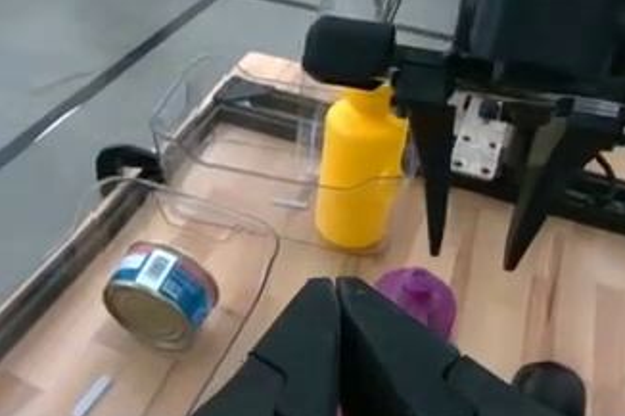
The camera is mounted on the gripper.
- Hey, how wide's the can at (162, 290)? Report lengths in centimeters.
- 7.7 centimeters.
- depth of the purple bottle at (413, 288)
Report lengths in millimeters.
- 326 millimeters.
